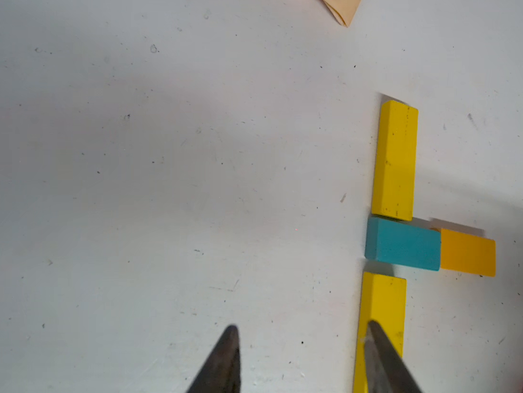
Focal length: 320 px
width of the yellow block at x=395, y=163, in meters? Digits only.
0.033
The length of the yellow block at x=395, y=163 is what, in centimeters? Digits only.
9.0
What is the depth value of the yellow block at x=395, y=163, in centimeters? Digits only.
25.7
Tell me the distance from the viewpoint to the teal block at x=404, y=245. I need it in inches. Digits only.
9.6
